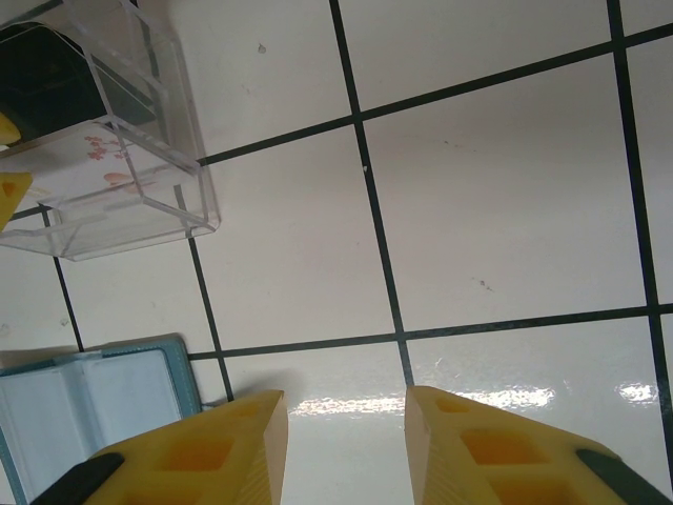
The distance between the lens and the surface at (280, 87) is 7.5 inches.
Looking through the camera, the surface at (326, 200) is about 7.5 inches away.
The depth of the surface at (291, 403) is 8.5 inches.
Of the two, the surface at (355, 91) and the surface at (25, 358), the farther is the surface at (25, 358).
From where the picture was taken, the surface at (647, 95) is about 5.8 inches away.
The photo places the surface at (121, 449) at a depth of 2.6 inches.
